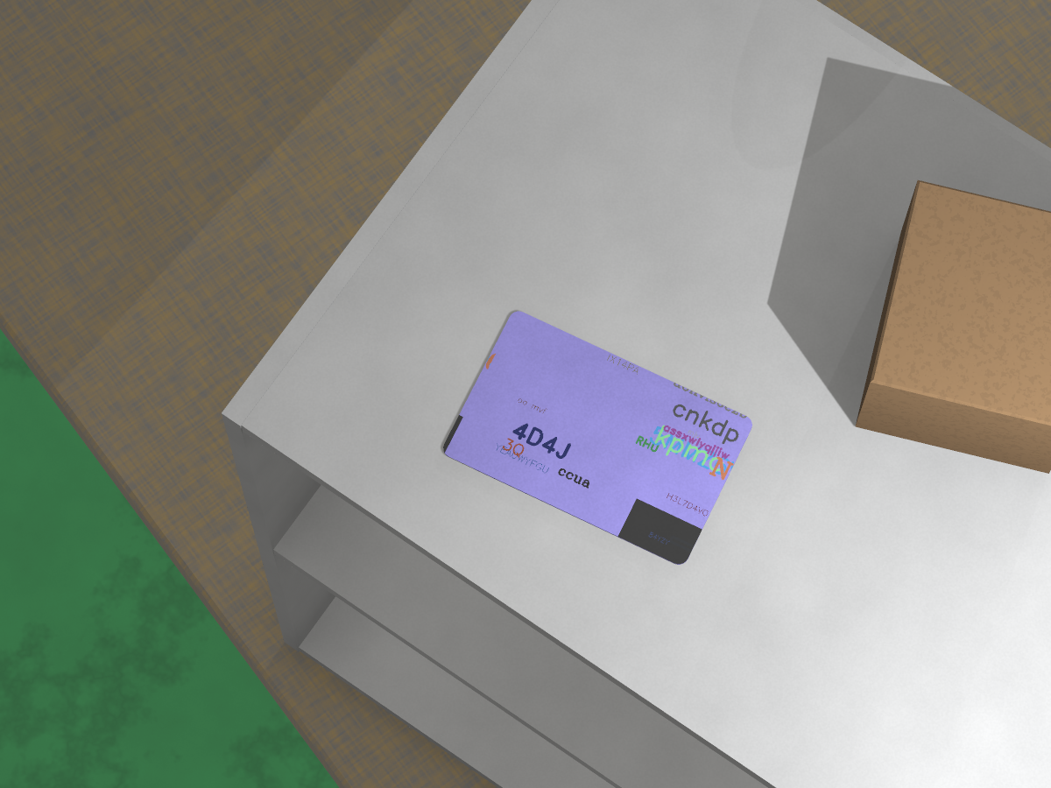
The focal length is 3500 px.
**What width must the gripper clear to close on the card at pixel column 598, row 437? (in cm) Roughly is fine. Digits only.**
5

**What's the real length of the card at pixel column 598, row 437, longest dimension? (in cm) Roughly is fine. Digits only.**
9

